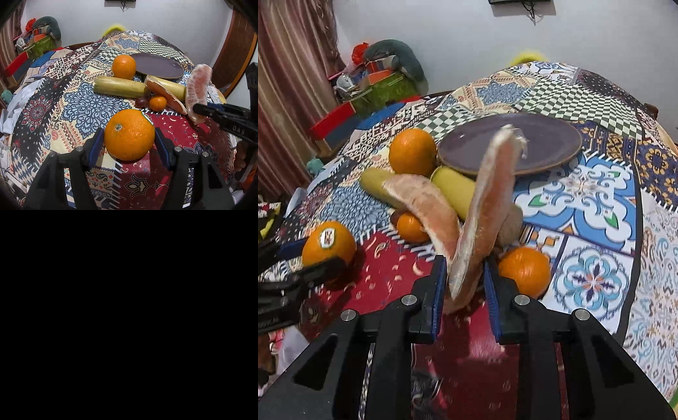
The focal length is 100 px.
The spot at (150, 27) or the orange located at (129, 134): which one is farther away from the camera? The spot at (150, 27).
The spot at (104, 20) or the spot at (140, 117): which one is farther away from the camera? The spot at (104, 20).
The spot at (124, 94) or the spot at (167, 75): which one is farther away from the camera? The spot at (167, 75).
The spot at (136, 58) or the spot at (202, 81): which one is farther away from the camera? The spot at (136, 58).
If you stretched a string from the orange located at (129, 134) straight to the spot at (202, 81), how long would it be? 154 mm.
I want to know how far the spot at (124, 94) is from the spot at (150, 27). 1482 mm.
